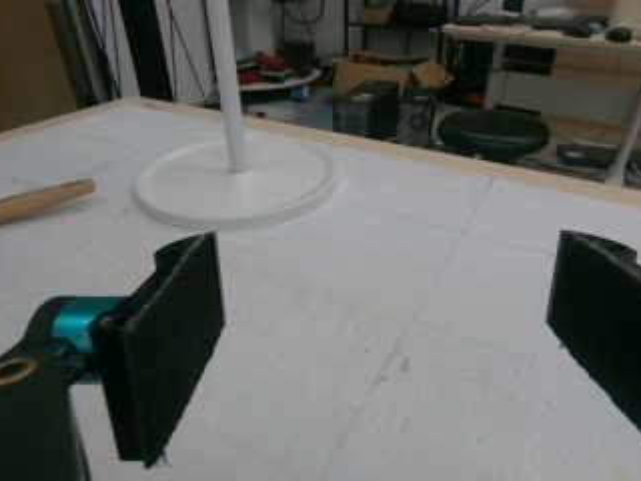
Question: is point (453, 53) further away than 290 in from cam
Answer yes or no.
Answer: no

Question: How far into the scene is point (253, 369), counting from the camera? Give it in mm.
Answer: 258 mm

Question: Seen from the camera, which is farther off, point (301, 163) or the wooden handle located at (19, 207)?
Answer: point (301, 163)

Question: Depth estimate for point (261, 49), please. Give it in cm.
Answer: 331.3 cm

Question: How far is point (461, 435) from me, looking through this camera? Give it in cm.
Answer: 21.8 cm

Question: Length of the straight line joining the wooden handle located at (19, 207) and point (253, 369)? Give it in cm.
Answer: 29.1 cm

